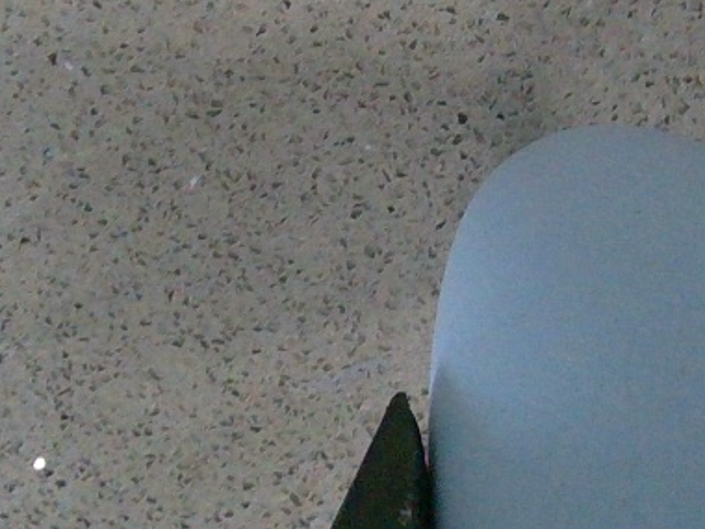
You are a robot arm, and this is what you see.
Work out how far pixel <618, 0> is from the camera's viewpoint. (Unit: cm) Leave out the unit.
18.6
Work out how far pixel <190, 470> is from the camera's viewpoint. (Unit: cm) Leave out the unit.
21.1
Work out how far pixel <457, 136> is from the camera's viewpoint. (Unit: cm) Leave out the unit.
19.4
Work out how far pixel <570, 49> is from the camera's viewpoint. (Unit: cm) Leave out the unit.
18.8
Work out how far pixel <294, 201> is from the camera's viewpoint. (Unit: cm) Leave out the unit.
19.9
